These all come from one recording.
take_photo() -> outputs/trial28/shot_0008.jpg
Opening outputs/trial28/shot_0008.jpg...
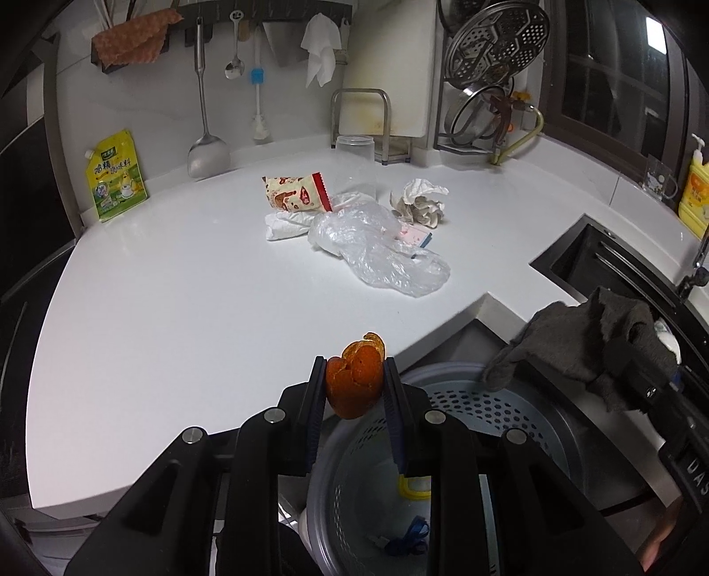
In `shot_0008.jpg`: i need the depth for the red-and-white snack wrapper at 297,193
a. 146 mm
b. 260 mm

b

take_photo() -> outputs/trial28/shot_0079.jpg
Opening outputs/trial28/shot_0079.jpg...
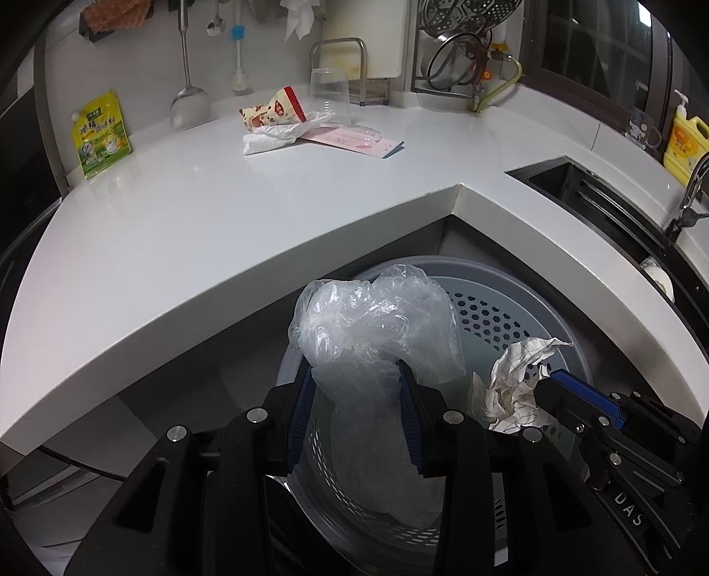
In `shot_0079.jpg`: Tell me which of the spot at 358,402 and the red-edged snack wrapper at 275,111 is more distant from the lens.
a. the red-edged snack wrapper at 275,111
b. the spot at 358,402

a

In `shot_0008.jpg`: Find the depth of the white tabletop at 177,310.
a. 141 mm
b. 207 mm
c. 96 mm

b

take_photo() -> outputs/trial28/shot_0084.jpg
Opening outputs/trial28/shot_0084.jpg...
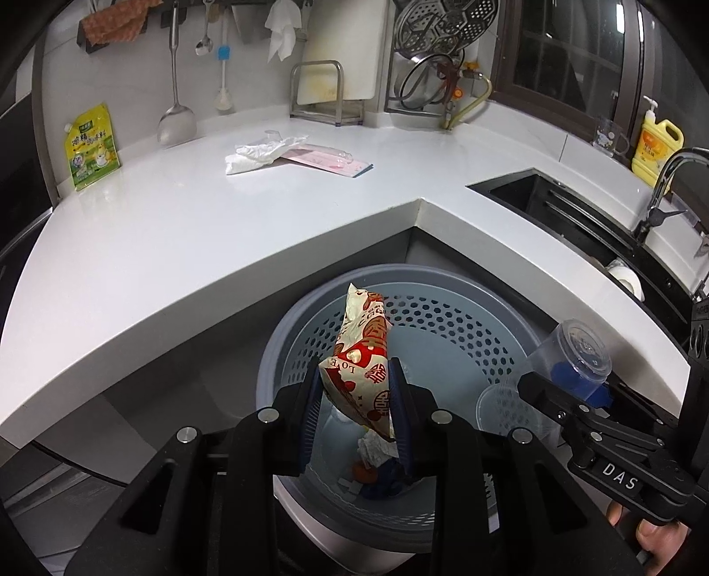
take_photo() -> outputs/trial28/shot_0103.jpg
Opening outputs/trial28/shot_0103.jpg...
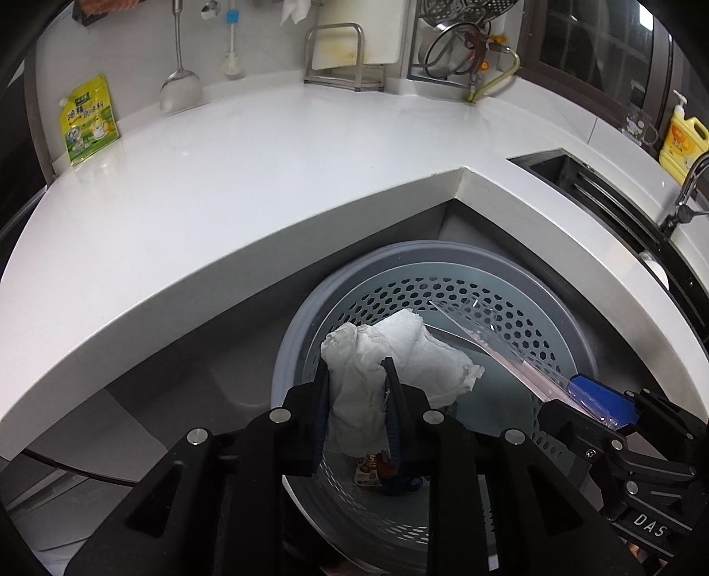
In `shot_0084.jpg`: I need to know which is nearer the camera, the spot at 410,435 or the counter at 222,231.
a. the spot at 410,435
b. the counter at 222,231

a

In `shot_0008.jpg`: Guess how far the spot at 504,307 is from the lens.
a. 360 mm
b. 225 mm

b

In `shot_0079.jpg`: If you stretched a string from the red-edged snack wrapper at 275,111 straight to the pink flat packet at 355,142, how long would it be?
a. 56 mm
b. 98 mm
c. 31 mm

b

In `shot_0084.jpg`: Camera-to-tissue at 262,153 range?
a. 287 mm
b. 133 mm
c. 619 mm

a

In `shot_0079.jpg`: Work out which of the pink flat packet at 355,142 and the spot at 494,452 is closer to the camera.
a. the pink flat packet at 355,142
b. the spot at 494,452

b

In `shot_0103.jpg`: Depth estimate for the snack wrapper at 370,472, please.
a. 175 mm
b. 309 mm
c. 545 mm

b

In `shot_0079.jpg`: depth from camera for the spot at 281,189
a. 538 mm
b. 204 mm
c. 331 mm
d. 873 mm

b

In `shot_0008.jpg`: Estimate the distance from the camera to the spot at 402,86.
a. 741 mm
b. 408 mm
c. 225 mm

b

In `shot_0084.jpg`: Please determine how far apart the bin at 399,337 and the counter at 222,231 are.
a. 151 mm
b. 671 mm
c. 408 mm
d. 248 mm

d

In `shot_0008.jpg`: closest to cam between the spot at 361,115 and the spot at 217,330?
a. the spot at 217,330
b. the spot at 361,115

a

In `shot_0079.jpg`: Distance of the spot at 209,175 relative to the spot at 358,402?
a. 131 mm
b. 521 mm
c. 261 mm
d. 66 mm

c

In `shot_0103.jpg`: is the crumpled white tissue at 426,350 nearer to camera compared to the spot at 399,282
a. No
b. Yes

b

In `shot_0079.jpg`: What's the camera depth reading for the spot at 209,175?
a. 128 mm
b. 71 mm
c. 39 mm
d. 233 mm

d

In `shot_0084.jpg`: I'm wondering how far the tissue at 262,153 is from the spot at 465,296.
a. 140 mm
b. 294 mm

b

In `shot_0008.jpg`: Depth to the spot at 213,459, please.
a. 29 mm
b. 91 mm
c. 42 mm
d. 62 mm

d

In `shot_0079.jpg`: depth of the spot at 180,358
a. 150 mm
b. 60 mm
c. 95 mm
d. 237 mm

a

